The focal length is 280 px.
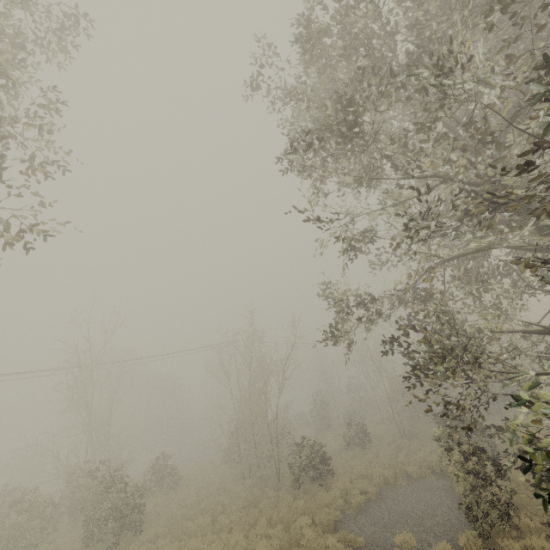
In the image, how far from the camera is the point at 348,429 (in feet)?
71.1

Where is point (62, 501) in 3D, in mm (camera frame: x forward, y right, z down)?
(20625, -15952, 16983)

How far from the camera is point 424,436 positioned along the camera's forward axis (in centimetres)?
1941

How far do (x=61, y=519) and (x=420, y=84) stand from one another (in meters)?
31.6

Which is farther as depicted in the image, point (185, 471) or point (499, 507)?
point (185, 471)

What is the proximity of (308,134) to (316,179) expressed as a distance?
3.67 meters

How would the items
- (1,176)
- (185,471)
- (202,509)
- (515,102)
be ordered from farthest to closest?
(185,471) > (202,509) > (515,102) > (1,176)

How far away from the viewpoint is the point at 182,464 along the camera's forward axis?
31141 mm

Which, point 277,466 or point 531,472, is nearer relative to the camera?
point 531,472

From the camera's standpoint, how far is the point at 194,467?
2811 centimetres

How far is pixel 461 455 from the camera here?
8.39 meters

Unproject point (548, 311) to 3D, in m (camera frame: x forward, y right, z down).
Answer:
(7.69, 7.66, 1.02)

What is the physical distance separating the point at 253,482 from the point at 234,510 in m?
3.35

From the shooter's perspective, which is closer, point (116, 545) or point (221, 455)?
point (116, 545)

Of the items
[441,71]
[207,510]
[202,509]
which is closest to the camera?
[441,71]

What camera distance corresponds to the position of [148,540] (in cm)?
1316

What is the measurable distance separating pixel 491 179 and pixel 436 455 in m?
16.6

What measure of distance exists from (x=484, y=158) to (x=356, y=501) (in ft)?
47.0

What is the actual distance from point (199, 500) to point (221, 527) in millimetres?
5124

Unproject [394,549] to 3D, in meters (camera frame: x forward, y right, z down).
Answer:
(8.96, 3.88, 8.95)

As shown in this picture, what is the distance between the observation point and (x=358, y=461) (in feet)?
55.3

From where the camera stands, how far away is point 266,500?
14.0m
